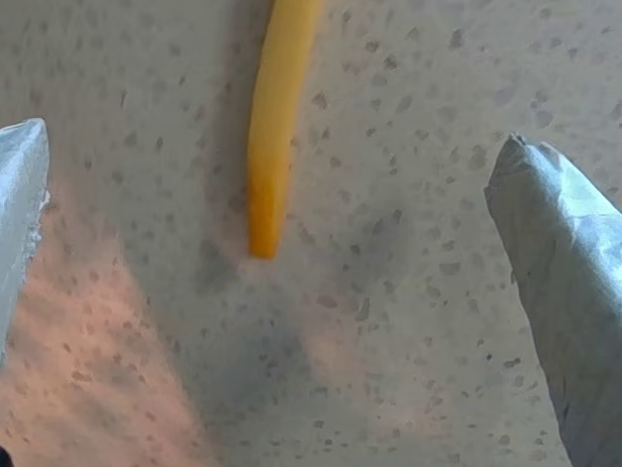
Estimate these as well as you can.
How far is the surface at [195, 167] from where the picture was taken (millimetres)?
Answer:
147 millimetres
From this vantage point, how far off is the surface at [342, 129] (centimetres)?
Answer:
14.2 centimetres
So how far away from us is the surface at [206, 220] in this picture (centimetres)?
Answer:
15.4 centimetres
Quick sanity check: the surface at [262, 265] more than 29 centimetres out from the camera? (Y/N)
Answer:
N
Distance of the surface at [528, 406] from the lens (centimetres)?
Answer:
17.8 centimetres
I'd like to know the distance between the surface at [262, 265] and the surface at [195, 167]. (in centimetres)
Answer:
3.0 centimetres
